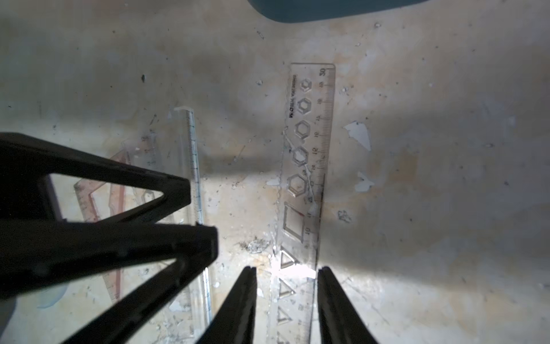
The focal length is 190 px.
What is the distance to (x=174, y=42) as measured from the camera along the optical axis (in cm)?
15.5

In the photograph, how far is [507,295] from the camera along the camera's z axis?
107 millimetres

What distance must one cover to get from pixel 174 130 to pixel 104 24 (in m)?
0.118

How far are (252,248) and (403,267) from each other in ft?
0.327

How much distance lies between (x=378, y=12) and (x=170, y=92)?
15.9 centimetres

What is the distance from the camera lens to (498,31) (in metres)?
0.105

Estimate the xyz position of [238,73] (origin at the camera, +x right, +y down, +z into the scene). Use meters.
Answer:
(-0.033, -0.065, 0.142)

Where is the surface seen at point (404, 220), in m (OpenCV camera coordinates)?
(0.074, 0.030, 0.118)

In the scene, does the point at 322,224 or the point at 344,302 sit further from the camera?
the point at 322,224

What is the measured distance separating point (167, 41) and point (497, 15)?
0.720 feet

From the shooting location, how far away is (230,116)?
14.4cm

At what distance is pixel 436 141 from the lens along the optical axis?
113mm

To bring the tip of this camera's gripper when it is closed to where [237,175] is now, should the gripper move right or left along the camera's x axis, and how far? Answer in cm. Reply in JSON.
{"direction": "left", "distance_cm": 3.5}

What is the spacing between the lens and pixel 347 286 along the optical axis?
0.415ft

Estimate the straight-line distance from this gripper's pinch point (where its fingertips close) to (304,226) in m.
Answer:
0.042

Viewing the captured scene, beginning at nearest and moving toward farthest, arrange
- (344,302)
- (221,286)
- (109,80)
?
(344,302) → (221,286) → (109,80)

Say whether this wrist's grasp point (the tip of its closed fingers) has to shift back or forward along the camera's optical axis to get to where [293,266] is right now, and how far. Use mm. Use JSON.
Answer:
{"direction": "forward", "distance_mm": 40}

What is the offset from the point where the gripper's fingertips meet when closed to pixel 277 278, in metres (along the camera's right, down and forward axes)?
(-0.004, 0.024, 0.042)

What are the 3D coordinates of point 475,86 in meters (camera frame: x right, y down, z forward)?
(0.109, -0.043, 0.108)

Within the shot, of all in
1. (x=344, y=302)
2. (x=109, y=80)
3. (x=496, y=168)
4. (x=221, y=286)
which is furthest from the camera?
(x=109, y=80)

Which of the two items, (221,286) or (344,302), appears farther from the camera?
(221,286)

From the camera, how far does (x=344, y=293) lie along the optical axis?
74 millimetres

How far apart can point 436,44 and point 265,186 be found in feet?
0.435

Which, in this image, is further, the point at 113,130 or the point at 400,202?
the point at 113,130

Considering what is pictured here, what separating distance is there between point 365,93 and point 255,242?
0.120 metres

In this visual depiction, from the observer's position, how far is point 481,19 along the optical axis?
10.7 centimetres

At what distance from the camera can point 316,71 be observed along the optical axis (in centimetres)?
12.8
